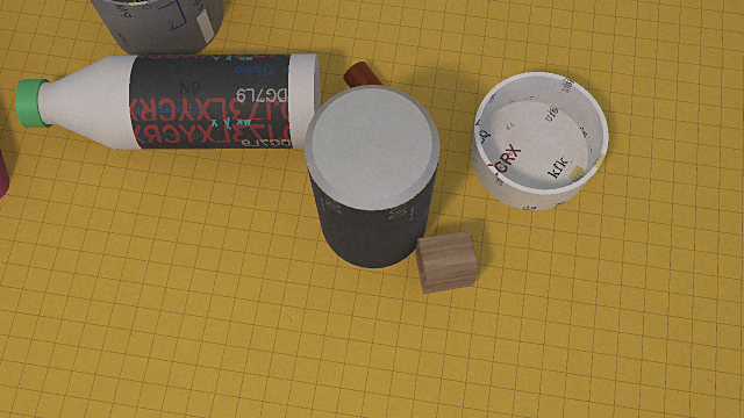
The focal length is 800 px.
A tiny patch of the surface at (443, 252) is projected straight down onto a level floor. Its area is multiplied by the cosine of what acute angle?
Roughly 0 deg.
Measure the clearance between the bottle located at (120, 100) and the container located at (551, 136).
Roughly 0.095m.
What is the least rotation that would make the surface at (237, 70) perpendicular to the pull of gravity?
Roughly 14 deg.
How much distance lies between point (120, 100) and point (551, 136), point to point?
Roughly 0.267m.
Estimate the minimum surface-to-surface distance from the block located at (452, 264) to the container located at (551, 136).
Roughly 0.037m.
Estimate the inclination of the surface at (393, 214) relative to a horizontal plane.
Roughly 90 deg.
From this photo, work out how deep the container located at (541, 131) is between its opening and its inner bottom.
Roughly 0.032m.
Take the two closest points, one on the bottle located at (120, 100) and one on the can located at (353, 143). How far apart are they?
Roughly 0.019m.
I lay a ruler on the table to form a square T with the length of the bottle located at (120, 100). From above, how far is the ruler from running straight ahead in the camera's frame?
Roughly 0 deg.
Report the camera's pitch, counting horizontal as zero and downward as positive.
Roughly 72 deg.
